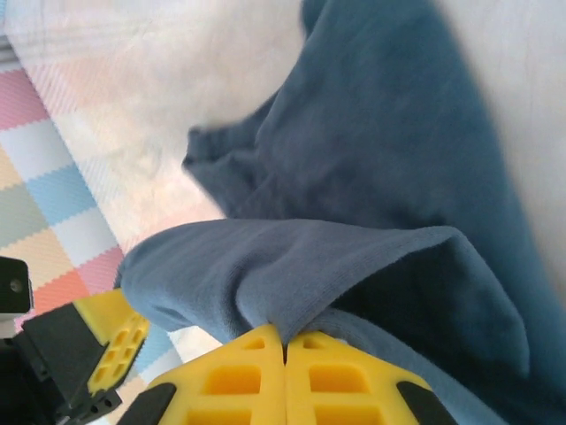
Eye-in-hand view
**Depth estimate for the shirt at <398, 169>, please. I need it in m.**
I'd say 0.170 meters.

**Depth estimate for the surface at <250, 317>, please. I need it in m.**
I'd say 0.103 meters.

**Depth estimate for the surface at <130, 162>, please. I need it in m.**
I'd say 0.425 meters.

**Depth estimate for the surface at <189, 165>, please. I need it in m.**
I'd say 0.299 meters.

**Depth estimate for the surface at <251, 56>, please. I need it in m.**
I'd say 0.215 meters.

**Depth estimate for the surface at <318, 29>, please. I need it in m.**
I'd say 0.168 meters.

